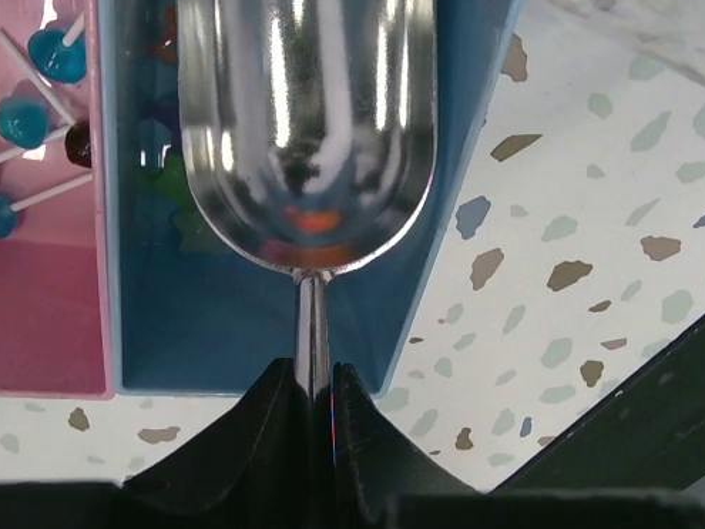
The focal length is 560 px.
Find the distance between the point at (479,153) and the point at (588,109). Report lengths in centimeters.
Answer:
4.1 cm
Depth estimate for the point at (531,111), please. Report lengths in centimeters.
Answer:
19.3 cm
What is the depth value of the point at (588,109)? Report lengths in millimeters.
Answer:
196 mm
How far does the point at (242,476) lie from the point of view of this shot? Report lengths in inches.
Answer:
2.9 in
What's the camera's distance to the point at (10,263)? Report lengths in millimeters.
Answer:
175 mm
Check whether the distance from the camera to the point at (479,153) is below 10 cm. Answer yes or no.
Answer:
no
